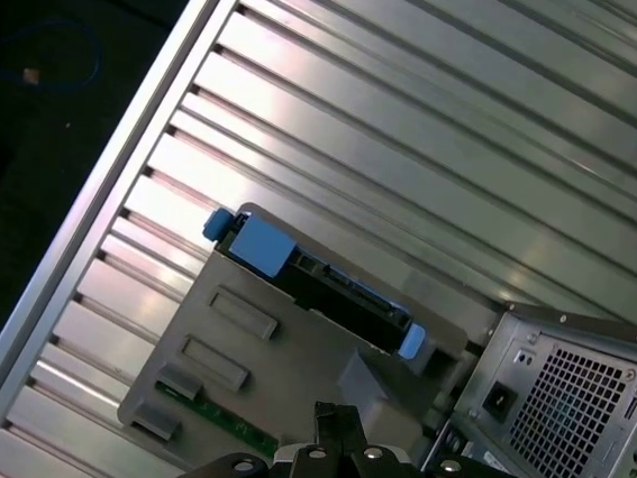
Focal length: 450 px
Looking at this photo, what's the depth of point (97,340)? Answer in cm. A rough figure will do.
36 centimeters

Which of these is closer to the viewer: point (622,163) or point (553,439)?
Point (553,439)

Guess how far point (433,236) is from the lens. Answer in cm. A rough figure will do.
38 centimeters

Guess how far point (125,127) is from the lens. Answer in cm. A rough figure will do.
37 centimeters

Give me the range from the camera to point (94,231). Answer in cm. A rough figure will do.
36 centimeters

